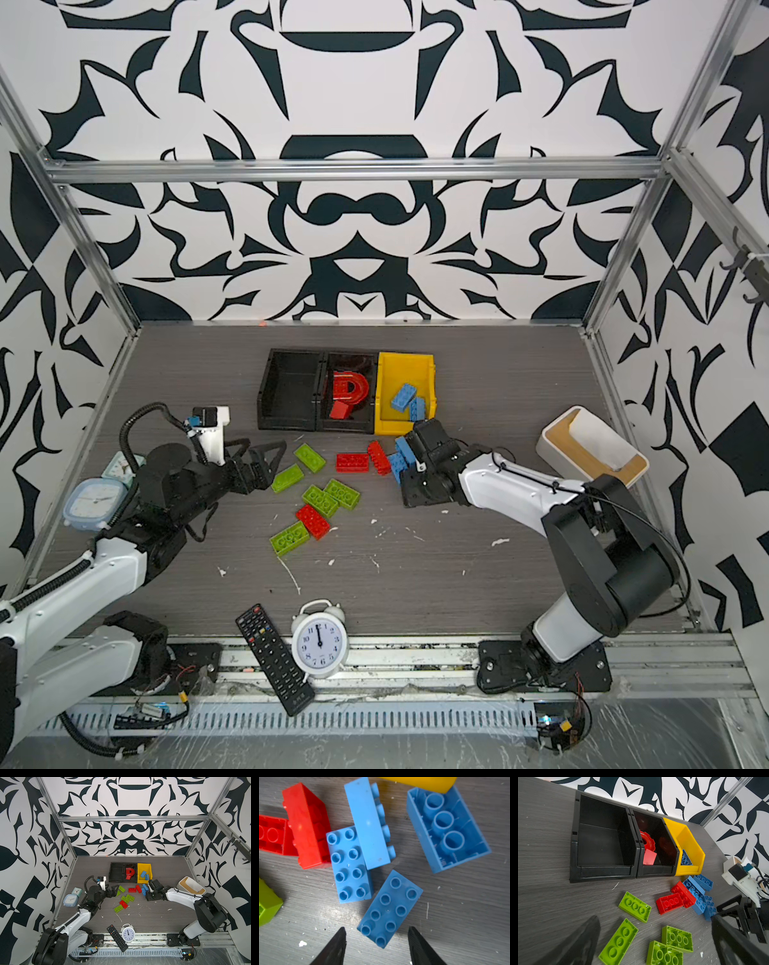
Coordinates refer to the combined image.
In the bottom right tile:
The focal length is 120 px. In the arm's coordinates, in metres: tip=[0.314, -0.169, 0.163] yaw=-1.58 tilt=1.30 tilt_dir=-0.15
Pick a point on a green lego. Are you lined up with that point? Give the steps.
Green lego: at (620, 938)
Where the gripper would land, going straight down: (610, 953)
Error right in the image ≈ 0.012 m
Error up in the image ≈ 0.020 m
Image right, in the arm's axes = (cos(yaw), sin(yaw)) = (cos(-1.58), sin(-1.58)) = (-0.009, -1.000)
Image up, in the arm's axes = (-sin(yaw), cos(yaw)) = (1.000, -0.009)
Move = error right · image right + error up · image up = 0.012 · (-0.009, -1.000) + 0.020 · (1.000, -0.009) = (0.020, -0.012) m
New position = tip + move = (0.314, -0.169) + (0.020, -0.012) = (0.334, -0.181) m
Distance to move = √(0.020² + (-0.012)²) = 0.023 m
Lined up (within 0.02 m)? 0.023 ≥ 0.02, so no
